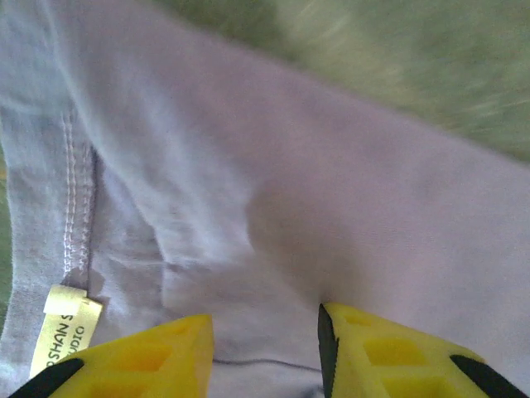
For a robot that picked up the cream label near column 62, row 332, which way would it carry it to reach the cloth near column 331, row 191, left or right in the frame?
right

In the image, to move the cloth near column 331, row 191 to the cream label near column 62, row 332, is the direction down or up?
down

